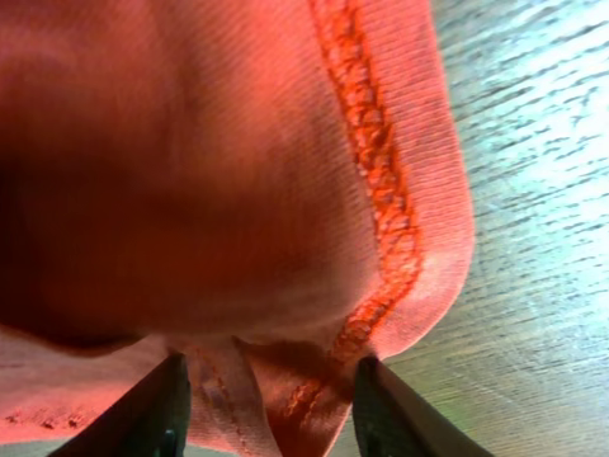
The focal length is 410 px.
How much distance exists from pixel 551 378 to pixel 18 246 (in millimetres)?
116

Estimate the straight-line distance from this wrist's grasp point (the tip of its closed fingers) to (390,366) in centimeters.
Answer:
2.8

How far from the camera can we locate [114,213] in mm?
64

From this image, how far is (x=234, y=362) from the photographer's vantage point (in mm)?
86

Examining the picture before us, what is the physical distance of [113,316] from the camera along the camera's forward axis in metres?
0.07

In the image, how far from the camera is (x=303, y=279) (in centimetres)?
7.0

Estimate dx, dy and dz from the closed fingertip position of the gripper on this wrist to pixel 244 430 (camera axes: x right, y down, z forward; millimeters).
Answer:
(-6, 11, -2)

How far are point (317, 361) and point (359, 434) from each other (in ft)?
0.07

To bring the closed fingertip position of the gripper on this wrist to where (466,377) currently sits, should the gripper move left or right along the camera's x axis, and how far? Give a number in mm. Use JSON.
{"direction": "right", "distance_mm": 46}

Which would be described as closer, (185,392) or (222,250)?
(222,250)

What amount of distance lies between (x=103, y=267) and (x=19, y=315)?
0.02m

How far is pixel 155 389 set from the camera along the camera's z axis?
0.07 metres

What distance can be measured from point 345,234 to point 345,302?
0.049 feet

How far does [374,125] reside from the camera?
5.6cm

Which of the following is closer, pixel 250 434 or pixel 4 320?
pixel 4 320

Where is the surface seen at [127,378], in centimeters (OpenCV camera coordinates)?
(-3.9, 3.3, 8.7)

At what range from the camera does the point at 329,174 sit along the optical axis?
60 mm

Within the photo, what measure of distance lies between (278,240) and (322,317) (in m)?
0.02

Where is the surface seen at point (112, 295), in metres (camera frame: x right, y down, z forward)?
(-0.035, 0.012, 0.072)

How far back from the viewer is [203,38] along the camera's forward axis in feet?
0.16

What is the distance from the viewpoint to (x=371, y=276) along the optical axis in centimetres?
7.0

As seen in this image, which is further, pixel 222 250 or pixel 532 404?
pixel 532 404

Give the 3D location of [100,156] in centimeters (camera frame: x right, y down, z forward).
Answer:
(-3.0, -1.1, 5.8)
